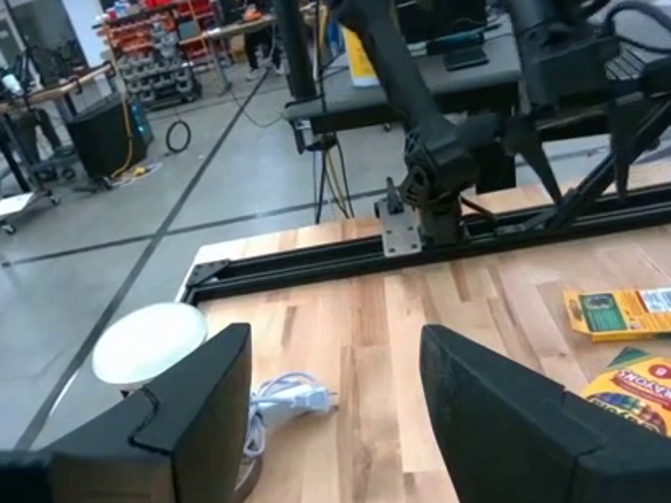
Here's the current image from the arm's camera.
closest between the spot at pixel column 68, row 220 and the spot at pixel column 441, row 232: spot at pixel column 441, row 232
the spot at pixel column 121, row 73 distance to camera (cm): 501
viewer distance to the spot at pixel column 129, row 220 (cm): 345
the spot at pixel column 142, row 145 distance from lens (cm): 454
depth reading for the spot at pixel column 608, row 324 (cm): 54
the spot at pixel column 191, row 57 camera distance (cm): 562
